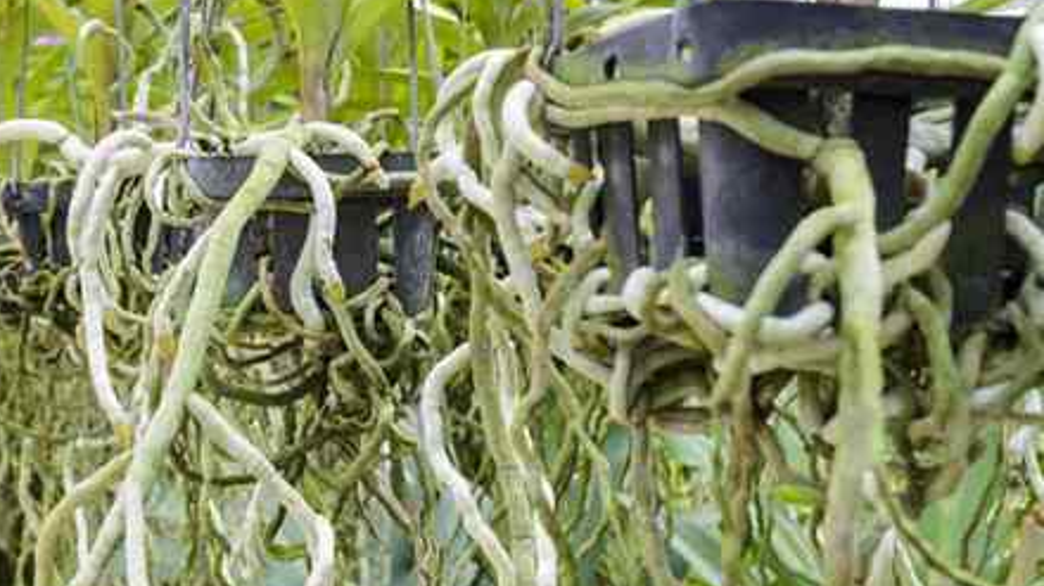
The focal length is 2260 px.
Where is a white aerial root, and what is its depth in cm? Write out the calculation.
Pixel: (772, 323)
Endpoints: (698, 304), (829, 326)
Apparent size = sqrt((829 - 698)^2 + (326 - 304)^2) = 133 px
True size ≈ 5.1 cm
Distance = focal length * true size / apparent size = 2260 * 5.1 / 133 = 86.7 cm
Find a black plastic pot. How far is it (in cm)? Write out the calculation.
Pixel: (767, 181)
Endpoints: (582, 134), (1004, 143)
Apparent size = sqrt((1004 - 582)^2 + (143 - 134)^2) = 422 px
True size ≈ 16.9 cm
Distance = focal length * true size / apparent size = 2260 * 16.9 / 422 = 90.5 cm
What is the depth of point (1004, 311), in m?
0.92
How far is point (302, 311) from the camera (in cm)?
125.2
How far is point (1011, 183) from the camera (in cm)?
92.2
